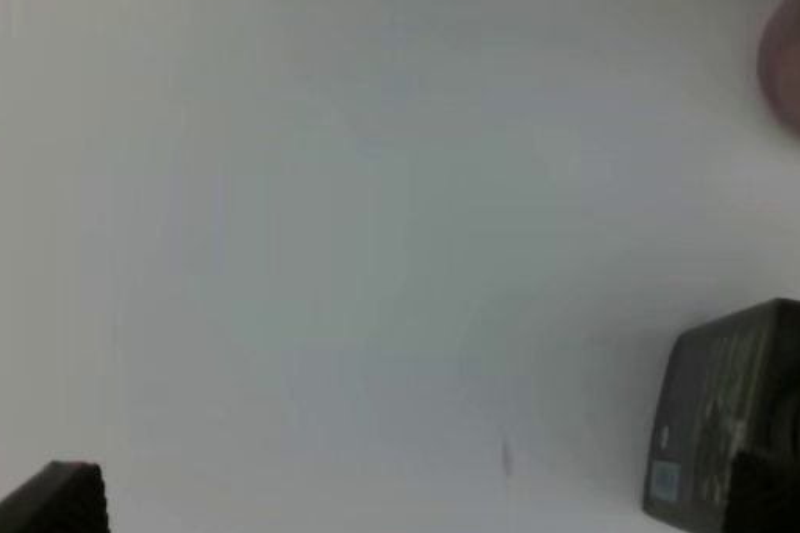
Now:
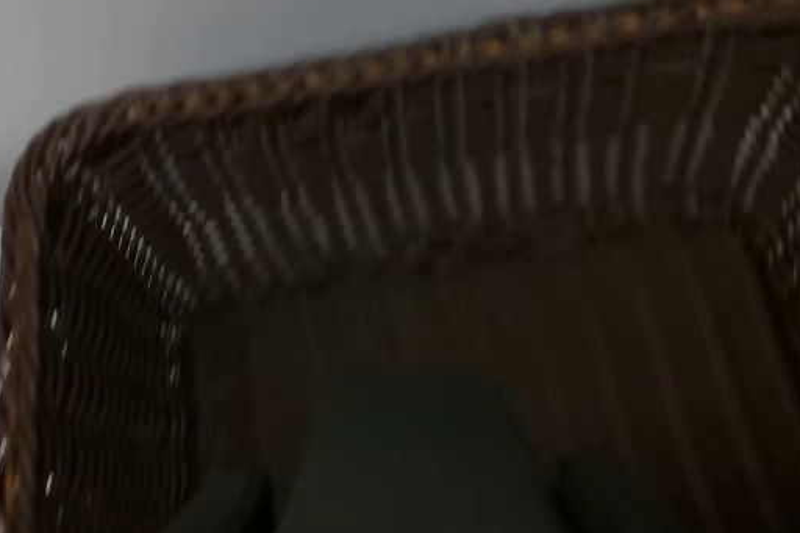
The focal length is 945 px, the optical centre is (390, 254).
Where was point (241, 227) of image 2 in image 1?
out of view
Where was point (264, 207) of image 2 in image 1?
out of view
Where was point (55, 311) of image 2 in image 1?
out of view
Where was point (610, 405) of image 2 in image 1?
out of view
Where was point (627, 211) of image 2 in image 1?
out of view
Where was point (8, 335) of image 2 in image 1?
out of view
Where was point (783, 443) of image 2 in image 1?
out of view
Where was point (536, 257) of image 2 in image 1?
out of view
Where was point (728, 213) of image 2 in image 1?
out of view
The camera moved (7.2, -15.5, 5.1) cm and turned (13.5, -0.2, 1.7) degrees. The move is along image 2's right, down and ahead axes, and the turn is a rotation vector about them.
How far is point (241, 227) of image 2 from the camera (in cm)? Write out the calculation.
Match in image 1: out of view, so can't triangulate
Depth by eye ≈ 35.7 cm
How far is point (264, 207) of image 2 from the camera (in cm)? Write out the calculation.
Match in image 1: out of view, so can't triangulate
Depth by eye ≈ 35.1 cm
